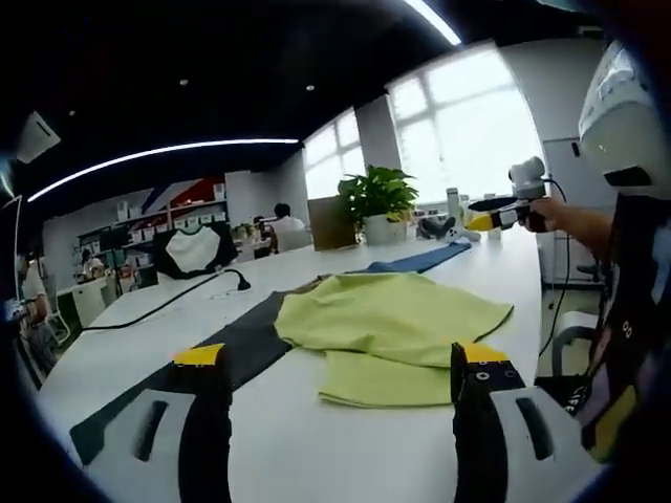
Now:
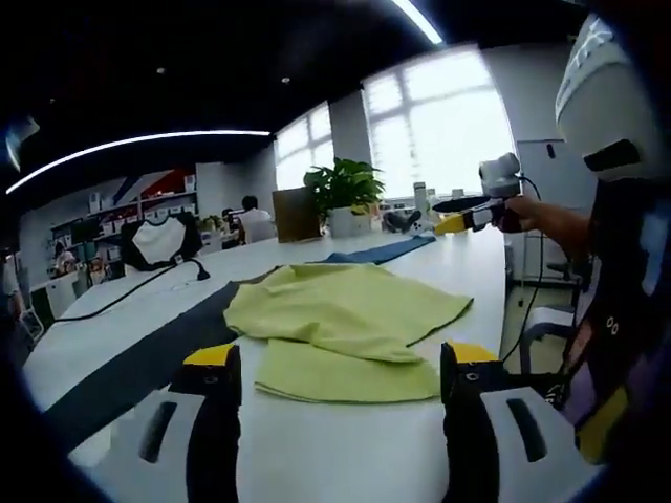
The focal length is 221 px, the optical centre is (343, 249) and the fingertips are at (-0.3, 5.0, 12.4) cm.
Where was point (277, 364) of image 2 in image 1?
[338, 374]
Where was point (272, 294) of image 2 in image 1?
[321, 305]
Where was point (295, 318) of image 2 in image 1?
[348, 328]
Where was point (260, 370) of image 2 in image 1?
[320, 380]
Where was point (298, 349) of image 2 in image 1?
[357, 359]
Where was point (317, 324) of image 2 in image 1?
[372, 334]
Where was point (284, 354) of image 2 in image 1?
[344, 365]
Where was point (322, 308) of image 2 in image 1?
[373, 318]
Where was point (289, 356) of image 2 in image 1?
[350, 367]
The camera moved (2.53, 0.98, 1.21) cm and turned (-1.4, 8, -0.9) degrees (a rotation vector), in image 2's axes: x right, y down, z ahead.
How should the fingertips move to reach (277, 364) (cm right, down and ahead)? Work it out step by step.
Match in image 1: (338, 374)
Lens distortion: too large to triangulate
Depth by eye ≈ 15.9 cm
Right of the camera ≈ -5.4 cm
Down from the camera ≈ 9.5 cm
From the fingertips = (right, down, depth) − fingertips = (-5.4, 9.5, 15.9) − (-0.3, 5.0, 12.4) = (-5.1, 4.5, 3.5) cm
Would the fingertips close on that exact spot? no
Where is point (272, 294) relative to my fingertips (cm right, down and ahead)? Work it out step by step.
Match in image 1: (321, 305)
Lens distortion: too large to triangulate
Depth by eye ≈ 31.0 cm
Right of the camera ≈ -10.5 cm
Down from the camera ≈ 6.8 cm
From the fingertips = (right, down, depth) − fingertips = (-10.5, 6.8, 31.0) − (-0.3, 5.0, 12.4) = (-10.2, 1.8, 18.6) cm
Would the fingertips close on that exact spot? no
